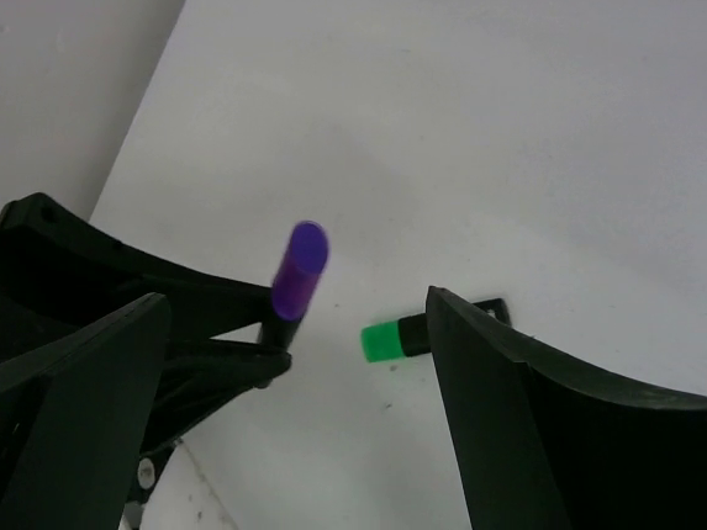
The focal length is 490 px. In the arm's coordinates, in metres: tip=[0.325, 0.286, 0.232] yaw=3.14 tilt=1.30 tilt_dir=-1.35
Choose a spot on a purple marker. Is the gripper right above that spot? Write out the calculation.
Purple marker: at (297, 269)
Going straight down, the gripper lands at: (519, 353)
Gap right in the picture ≈ -0.014 m
Gap up in the picture ≈ 0.016 m
Picture right, in the arm's axes = (cos(yaw), sin(yaw)) = (cos(3.14), sin(3.14)) = (-1.000, 0.002)
Picture up, in the arm's axes = (-sin(yaw), cos(yaw)) = (-0.002, -1.000)
Move = gap right × picture right + gap up × picture up = -0.014 × (-1.000, 0.002) + 0.016 × (-0.002, -1.000) = (0.014, -0.016) m
Target = tip + move = (0.325, 0.286) + (0.014, -0.016) = (0.339, 0.270) m
Length of the move = √(0.014² + (-0.016)²) = 0.021 m
Lined up (within 0.02 m)? 0.021 ≥ 0.02, so no
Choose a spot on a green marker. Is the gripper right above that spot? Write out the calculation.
Green marker: at (392, 339)
Going straight down, the gripper lands at: (519, 353)
Gap right in the picture ≈ -0.080 m
Gap up in the picture ≈ 0.015 m
Picture right, in the arm's axes = (cos(yaw), sin(yaw)) = (cos(3.14), sin(3.14)) = (-1.000, 0.002)
Picture up, in the arm's axes = (-sin(yaw), cos(yaw)) = (-0.002, -1.000)
Move = gap right × picture right + gap up × picture up = -0.080 × (-1.000, 0.002) + 0.015 × (-0.002, -1.000) = (0.080, -0.015) m
Target = tip + move = (0.325, 0.286) + (0.080, -0.015) = (0.405, 0.271) m
Length of the move = √(0.080² + (-0.015)²) = 0.081 m
Lined up (within 0.02 m)? 0.081 ≥ 0.02, so no
